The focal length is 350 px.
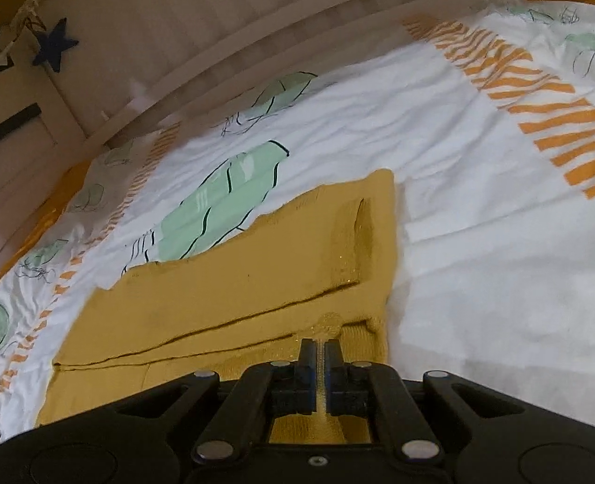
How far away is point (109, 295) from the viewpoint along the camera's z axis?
1.358 feet

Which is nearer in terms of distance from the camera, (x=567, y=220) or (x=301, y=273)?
(x=567, y=220)

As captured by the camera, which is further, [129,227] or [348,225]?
[129,227]

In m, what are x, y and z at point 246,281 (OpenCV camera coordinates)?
(-0.038, 0.029, 0.258)

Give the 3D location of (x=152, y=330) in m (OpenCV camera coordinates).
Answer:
(-0.129, 0.076, 0.282)

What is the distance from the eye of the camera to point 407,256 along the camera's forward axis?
0.206m

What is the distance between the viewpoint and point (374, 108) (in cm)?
44.1

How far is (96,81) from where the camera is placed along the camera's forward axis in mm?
1162

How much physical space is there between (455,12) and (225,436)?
1.014 meters

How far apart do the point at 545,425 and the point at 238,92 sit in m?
1.211

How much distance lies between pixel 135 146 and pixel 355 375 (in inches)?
48.90

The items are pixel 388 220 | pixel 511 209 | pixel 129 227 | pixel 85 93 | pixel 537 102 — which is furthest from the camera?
pixel 85 93

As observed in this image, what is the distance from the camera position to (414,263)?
0.654 feet

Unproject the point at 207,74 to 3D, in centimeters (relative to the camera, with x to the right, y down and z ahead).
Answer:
(-33.1, -61.1, 113.3)

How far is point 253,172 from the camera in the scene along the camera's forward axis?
1.525ft

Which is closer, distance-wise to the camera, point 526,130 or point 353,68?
point 526,130

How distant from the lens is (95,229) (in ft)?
2.622

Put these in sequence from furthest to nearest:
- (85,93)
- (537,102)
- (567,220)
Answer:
(85,93) > (537,102) > (567,220)

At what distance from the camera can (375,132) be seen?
1.229 ft

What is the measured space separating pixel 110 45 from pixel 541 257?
1.498 m

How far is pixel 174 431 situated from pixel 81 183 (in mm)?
1307

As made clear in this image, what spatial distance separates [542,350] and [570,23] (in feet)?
2.178

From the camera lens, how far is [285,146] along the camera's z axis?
472 mm
